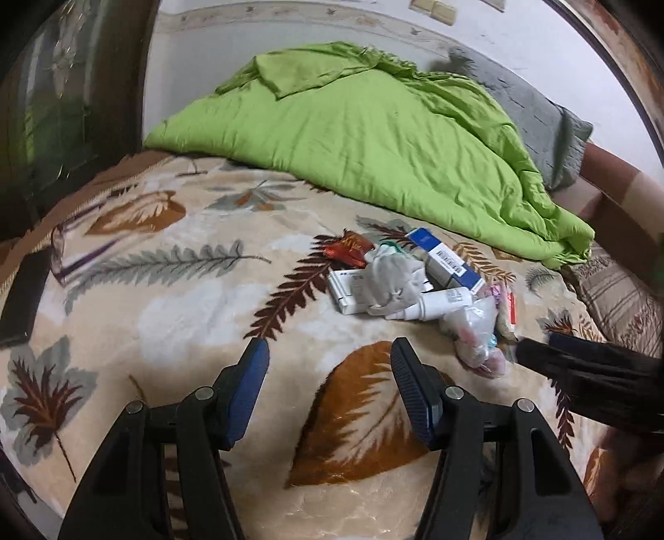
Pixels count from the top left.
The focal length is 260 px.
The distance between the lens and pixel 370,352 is 222 mm.
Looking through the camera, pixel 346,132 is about 476 mm away.
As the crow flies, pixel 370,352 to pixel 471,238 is 424 mm.
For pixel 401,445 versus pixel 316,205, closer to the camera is pixel 401,445.
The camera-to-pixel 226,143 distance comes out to 446 mm.
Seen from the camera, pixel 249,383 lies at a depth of 91 mm.
